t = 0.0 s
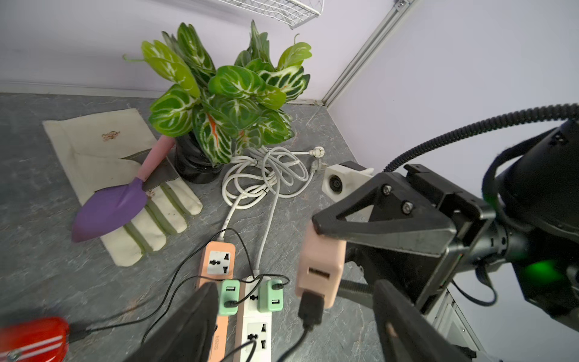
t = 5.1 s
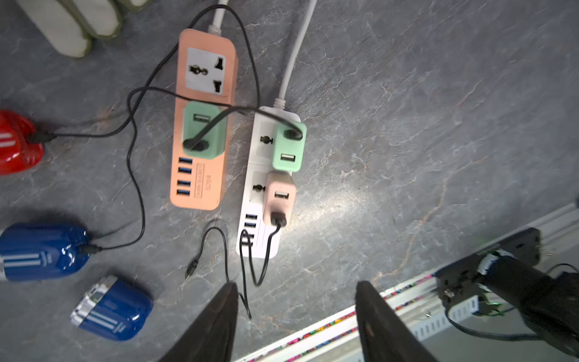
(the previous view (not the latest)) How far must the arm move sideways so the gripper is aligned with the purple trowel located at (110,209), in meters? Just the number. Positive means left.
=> +0.27
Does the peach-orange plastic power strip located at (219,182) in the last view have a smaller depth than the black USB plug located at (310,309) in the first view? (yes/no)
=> No
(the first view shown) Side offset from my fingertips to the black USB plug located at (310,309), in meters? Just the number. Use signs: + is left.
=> -0.01
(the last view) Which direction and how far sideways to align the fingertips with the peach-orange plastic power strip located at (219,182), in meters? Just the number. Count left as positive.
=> +0.08
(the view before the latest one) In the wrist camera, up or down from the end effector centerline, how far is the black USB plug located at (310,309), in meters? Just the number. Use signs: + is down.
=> +0.02
